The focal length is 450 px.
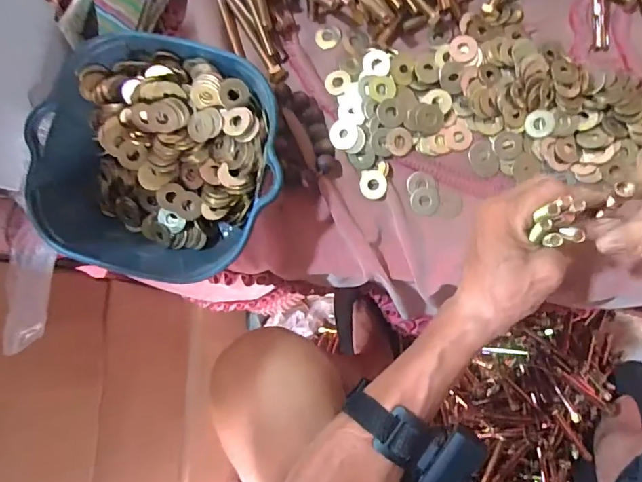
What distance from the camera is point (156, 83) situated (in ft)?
1.233

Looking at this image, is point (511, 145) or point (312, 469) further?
point (511, 145)

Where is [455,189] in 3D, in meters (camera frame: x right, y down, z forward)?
(0.120, -0.046, 0.394)

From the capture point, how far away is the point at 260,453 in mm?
354

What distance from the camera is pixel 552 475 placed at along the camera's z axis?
65.9cm

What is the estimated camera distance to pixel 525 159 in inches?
15.17

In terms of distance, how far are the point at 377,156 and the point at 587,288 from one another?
0.218 m

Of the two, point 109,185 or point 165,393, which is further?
point 165,393

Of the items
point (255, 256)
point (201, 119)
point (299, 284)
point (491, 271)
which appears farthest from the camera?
point (299, 284)

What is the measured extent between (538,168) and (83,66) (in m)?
0.394

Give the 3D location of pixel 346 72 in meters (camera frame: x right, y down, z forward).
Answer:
(0.024, -0.154, 0.415)

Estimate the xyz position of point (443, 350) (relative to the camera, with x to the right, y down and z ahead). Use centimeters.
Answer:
(9.2, 8.2, 33.1)

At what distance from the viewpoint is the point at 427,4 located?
1.295 ft

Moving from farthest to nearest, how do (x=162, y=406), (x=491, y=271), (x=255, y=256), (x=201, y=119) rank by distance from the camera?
(x=162, y=406) > (x=255, y=256) > (x=201, y=119) > (x=491, y=271)

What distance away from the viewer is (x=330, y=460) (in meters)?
0.335

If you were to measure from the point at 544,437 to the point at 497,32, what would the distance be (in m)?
0.571

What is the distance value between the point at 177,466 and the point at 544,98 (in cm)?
65.0

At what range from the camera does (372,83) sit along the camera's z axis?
1.309ft

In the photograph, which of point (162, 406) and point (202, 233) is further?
point (162, 406)

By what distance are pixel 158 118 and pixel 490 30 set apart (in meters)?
0.304

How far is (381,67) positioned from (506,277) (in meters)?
0.216

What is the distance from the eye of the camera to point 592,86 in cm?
37.9

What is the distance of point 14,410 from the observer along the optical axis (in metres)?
0.408
